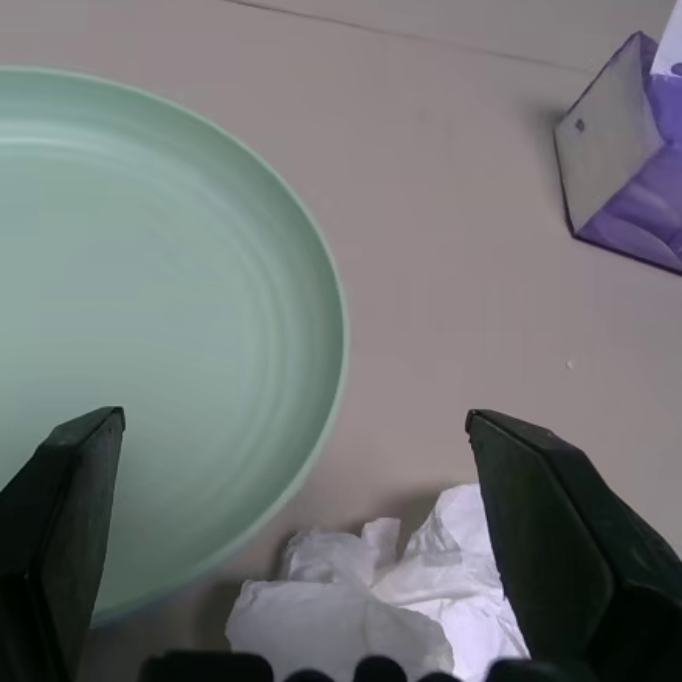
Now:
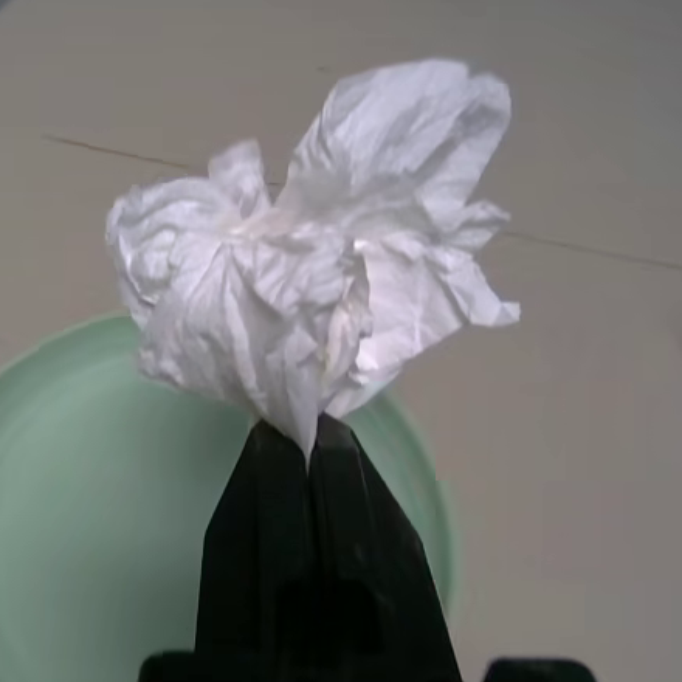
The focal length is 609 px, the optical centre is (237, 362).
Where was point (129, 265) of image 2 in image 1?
moved
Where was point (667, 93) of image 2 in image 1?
out of view
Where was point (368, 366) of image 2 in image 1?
moved
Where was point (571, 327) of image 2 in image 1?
[425, 106]
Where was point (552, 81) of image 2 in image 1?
out of view
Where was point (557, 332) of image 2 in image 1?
[413, 111]
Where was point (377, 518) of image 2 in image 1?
on the gripper
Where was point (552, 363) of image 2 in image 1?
[413, 138]
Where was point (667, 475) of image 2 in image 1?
[529, 229]
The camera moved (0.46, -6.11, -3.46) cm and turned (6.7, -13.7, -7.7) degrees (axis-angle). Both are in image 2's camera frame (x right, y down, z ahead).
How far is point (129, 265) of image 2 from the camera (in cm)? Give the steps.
Match in image 1: it moved, so can't triangulate
Depth by eye ≈ 11.8 cm
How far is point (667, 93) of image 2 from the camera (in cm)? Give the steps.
Match in image 1: out of view, so can't triangulate
Depth by eye ≈ 51.4 cm
